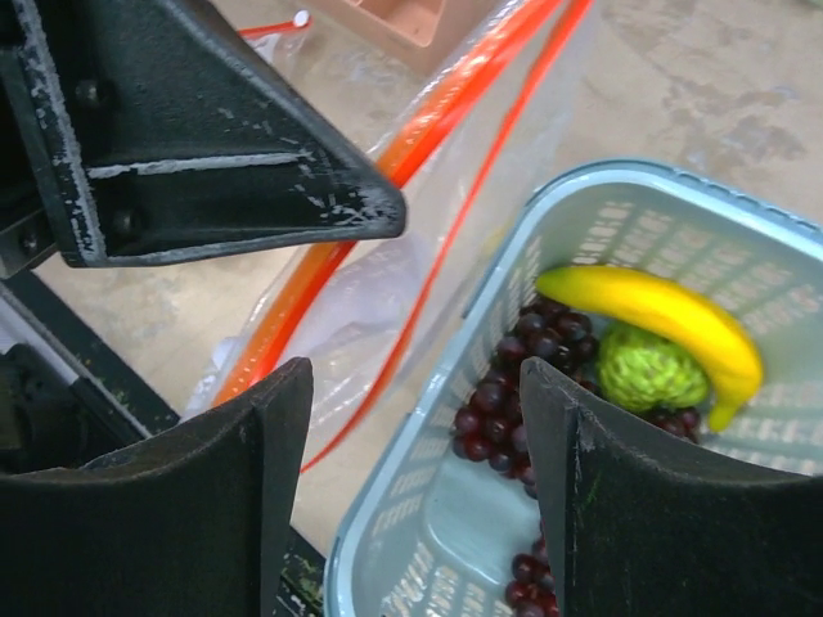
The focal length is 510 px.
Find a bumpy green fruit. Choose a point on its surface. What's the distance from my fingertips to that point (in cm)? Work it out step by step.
Where the fingertips would meet: pixel (416, 369), depth ≈ 15.0 cm
Bumpy green fruit: pixel (650, 369), depth ≈ 33.1 cm
Ahead = object depth - fingertip depth = 33.1 - 15.0 = 18.1 cm
Right of the fingertips ≈ 15.2 cm
Down from the fingertips ≈ 2.0 cm
Distance = √(ahead² + right² + down²) = √(18.1² + 15.2² + 2.0²) = 23.7 cm
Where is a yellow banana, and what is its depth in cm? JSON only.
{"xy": [656, 315], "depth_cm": 31.1}
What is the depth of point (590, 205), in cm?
28.2
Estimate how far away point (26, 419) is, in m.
0.38
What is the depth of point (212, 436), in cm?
8.8
